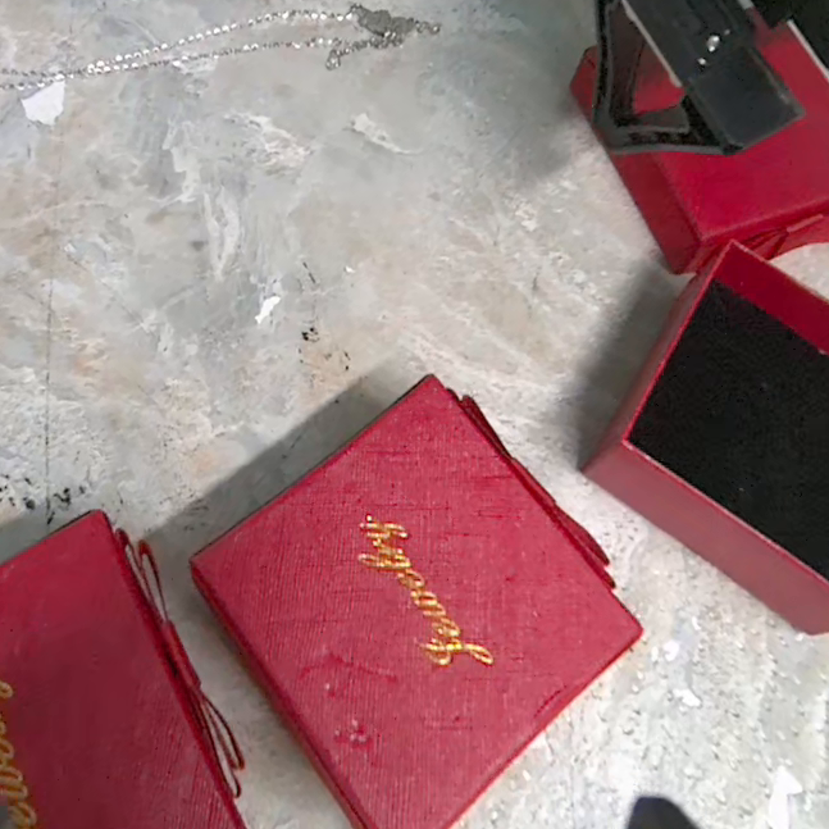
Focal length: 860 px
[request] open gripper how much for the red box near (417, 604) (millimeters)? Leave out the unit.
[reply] 88
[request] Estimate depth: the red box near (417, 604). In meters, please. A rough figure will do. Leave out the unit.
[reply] 0.22
